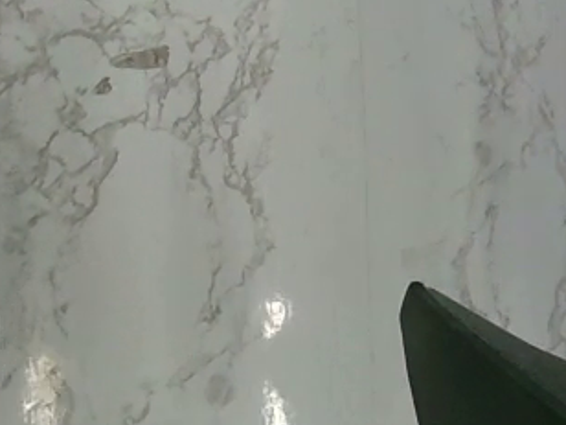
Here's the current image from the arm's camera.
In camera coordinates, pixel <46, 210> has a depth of twenty-five centimetres.
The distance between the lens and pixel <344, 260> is thirty-three centimetres.
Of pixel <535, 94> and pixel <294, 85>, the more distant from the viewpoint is pixel <535, 94>.
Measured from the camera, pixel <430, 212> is thirty-six centimetres away.
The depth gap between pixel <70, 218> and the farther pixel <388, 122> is ten centimetres.
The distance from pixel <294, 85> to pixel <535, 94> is seventeen centimetres.
